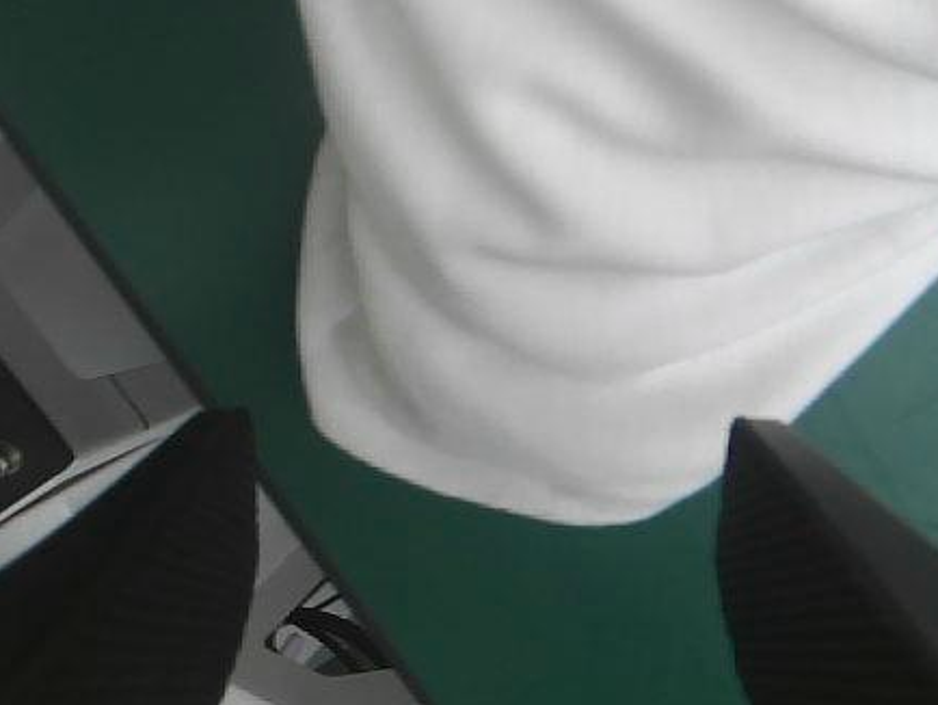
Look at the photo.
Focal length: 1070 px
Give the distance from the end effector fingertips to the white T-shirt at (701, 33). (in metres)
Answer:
0.056
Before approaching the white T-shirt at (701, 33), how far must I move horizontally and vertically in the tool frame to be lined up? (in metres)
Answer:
right by 0.022, up by 0.051
